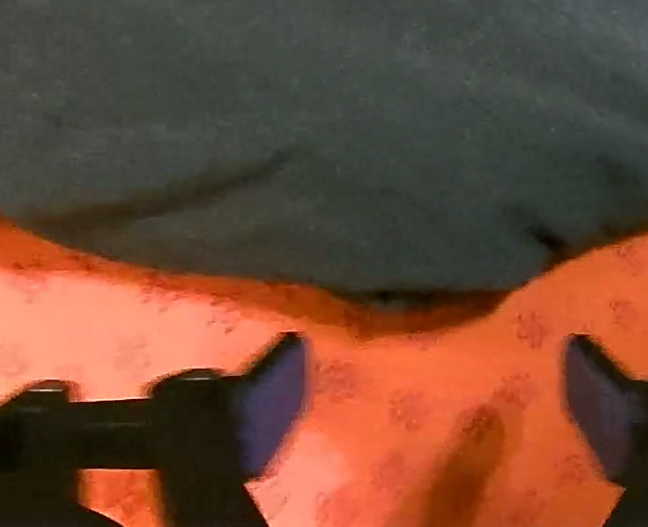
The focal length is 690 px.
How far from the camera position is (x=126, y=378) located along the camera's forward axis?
0.573ft

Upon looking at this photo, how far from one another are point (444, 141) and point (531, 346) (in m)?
0.065

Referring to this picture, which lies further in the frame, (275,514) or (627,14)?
(627,14)

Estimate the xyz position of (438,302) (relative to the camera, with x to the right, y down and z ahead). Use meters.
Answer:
(0.032, 0.011, 0.196)

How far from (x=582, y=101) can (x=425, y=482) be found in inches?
5.09

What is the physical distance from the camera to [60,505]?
70 mm

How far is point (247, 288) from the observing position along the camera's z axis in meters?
0.189

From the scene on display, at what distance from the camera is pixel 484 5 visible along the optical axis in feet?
0.720

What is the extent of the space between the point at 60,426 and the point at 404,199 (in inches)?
4.68

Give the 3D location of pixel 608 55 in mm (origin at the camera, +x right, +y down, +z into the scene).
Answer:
(98, -72, 219)

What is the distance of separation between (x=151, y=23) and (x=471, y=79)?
3.88 inches

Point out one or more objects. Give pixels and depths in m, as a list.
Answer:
- orange tablecloth [95, 370]: 0.174 m

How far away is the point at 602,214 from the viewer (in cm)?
20.1

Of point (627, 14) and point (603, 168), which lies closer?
point (603, 168)

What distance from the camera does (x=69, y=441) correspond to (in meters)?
0.092

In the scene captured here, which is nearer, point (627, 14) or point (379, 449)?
point (379, 449)

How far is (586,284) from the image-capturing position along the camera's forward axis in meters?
0.206

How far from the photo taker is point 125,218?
0.176 metres
